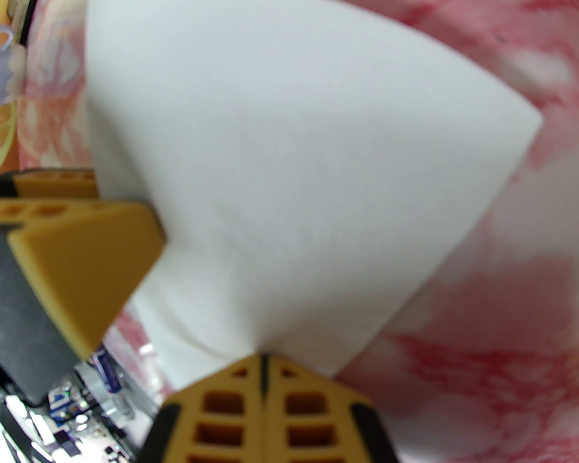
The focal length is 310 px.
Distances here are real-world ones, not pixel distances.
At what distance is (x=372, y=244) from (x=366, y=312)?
17 millimetres

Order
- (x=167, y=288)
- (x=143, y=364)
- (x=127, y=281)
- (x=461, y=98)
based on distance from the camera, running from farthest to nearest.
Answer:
(x=143, y=364) > (x=167, y=288) > (x=127, y=281) > (x=461, y=98)

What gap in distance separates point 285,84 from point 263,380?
0.072m

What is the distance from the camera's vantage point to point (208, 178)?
0.078 m

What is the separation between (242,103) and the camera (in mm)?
67

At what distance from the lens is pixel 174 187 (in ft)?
0.277

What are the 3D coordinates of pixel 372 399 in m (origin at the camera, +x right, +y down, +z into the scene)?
(0.024, 0.047, 0.075)

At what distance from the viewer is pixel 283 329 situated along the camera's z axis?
0.083 metres

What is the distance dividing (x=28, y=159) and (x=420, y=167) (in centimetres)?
44.6

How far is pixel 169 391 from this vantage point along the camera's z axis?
172 mm

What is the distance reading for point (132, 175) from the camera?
0.295 ft

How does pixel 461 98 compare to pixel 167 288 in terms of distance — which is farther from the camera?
pixel 167 288

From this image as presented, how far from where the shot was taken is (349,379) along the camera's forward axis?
3.03 inches

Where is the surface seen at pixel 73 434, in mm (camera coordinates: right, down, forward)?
(-2437, 2432, 2205)

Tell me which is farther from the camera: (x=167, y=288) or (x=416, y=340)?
(x=167, y=288)

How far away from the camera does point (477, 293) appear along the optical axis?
0.052 meters

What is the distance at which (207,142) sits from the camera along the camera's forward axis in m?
0.074

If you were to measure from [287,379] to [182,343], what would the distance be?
0.194 feet

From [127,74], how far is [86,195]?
45mm

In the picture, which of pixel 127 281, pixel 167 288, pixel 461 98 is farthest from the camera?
pixel 167 288

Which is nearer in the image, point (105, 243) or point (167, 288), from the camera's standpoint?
point (105, 243)

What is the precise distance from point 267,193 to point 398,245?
31 millimetres

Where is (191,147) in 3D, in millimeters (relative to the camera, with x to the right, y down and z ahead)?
(-26, -22, 77)
